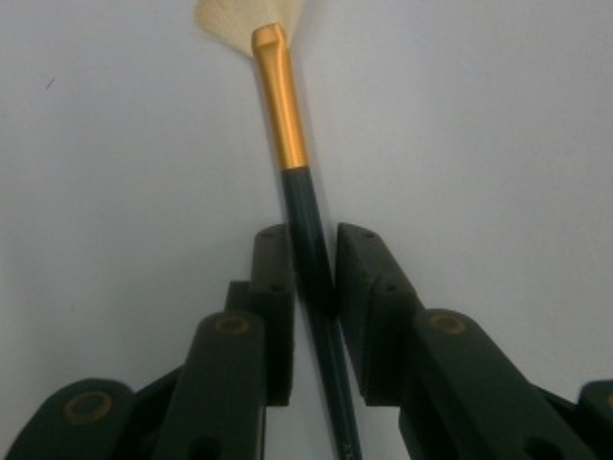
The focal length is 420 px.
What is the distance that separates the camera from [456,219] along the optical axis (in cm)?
11.5

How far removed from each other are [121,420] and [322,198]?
72mm

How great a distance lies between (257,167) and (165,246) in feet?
0.107

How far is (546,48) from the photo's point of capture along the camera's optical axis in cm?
11.4

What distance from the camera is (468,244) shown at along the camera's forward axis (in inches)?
4.54

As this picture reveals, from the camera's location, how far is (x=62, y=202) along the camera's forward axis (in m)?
0.108

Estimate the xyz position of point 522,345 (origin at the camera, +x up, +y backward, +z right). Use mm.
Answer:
(-32, -118, 59)

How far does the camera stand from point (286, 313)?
2.76 inches

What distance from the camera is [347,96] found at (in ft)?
0.363

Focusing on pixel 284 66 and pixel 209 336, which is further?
pixel 284 66

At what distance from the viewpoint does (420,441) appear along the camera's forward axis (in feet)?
0.210

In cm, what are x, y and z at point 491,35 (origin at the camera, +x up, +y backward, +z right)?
(5.1, -11.2, 4.8)

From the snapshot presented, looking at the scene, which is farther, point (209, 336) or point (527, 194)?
point (527, 194)

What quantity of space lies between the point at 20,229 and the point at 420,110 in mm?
112

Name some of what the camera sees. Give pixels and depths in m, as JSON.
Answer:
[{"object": "fan brush", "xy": [282, 106], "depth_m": 0.104}]

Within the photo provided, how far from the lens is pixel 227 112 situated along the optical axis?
10.9 centimetres
